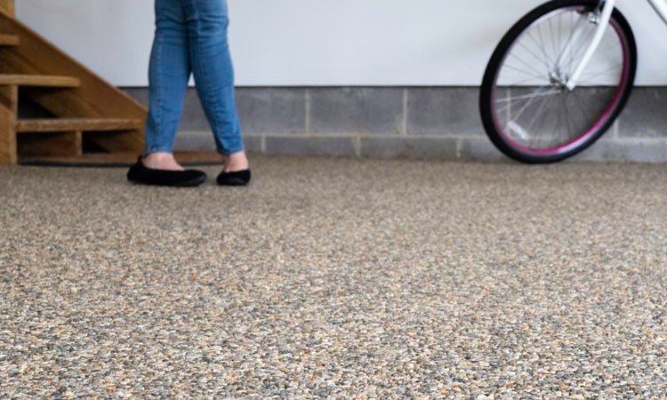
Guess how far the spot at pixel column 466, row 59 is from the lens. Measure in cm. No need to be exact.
about 532 centimeters
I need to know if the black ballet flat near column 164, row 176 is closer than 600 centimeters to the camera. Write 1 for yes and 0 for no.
1
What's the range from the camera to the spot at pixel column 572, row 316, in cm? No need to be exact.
about 292 centimeters
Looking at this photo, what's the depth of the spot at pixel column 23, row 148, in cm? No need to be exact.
about 524 centimeters
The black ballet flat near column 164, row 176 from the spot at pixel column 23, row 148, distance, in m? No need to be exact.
about 1.21 meters
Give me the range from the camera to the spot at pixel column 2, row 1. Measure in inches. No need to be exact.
about 220 inches
